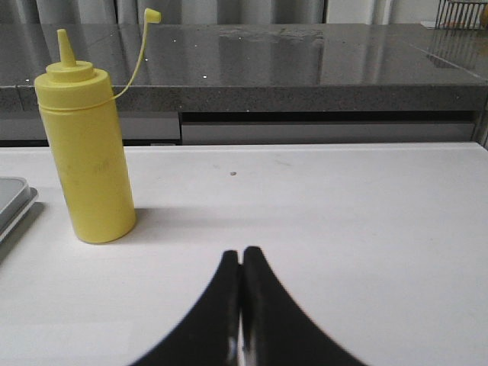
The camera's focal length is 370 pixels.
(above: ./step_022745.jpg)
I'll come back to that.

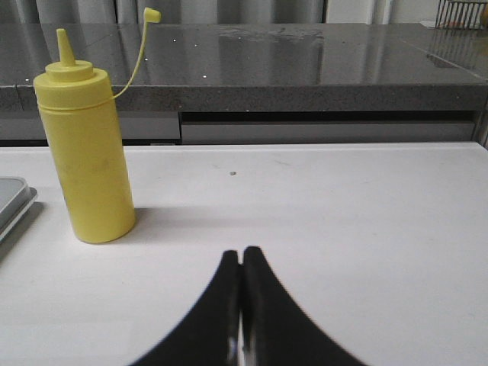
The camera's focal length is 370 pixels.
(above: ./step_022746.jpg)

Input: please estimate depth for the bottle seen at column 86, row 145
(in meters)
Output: roughly 0.328 m
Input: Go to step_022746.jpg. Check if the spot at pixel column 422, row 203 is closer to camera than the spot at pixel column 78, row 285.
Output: no
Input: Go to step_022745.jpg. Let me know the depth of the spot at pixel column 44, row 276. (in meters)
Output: roughly 0.347 m
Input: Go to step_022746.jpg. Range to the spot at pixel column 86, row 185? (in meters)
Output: roughly 0.347 m
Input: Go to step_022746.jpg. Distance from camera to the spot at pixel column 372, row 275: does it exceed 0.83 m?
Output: no
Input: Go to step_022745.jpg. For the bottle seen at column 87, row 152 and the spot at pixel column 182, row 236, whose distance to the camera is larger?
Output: the spot at pixel column 182, row 236
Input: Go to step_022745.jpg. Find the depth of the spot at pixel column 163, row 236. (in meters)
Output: roughly 0.396 m
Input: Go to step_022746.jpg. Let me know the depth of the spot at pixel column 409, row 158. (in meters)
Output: roughly 0.547 m
